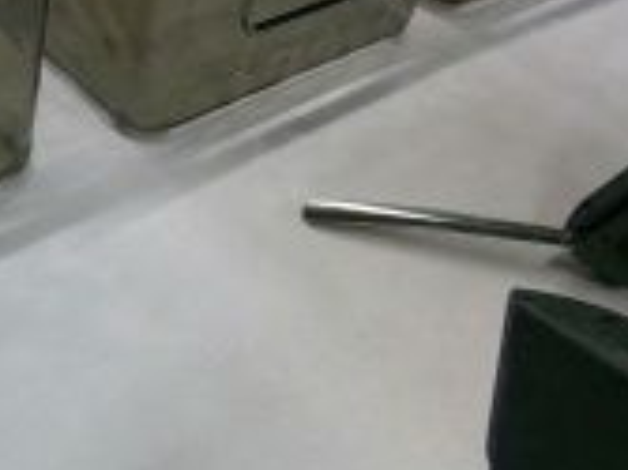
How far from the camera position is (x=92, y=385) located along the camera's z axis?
18.8 cm

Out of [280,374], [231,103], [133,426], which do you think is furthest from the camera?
[231,103]

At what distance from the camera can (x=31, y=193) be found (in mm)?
225

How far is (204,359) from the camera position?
20.5cm

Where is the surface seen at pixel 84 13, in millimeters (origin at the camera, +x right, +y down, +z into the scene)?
(-70, -68, 244)

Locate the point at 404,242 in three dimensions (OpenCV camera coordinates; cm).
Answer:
(2.6, 0.3, 26.3)

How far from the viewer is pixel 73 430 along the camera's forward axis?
0.177 meters

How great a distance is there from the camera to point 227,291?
224mm

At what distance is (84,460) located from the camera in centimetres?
17.3

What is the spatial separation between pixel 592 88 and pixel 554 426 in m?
0.301

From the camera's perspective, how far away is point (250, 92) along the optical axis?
0.938ft

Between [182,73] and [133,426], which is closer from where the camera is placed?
[133,426]

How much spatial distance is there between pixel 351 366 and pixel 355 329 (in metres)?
0.013

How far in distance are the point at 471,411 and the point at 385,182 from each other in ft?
0.287

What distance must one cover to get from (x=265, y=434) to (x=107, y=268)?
0.062m

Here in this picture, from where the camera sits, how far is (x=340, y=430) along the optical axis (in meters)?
0.204

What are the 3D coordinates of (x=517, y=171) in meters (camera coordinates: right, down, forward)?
(0.068, -0.022, 0.309)

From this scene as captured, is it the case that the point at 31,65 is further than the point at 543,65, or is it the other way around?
the point at 543,65

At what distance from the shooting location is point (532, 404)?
0.311 ft

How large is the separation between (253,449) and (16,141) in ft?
0.346

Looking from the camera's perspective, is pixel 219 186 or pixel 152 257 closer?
pixel 152 257

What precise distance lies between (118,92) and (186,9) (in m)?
0.038

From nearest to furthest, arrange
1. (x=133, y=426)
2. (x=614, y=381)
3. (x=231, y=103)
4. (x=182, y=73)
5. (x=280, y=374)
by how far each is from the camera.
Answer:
(x=614, y=381)
(x=133, y=426)
(x=280, y=374)
(x=182, y=73)
(x=231, y=103)
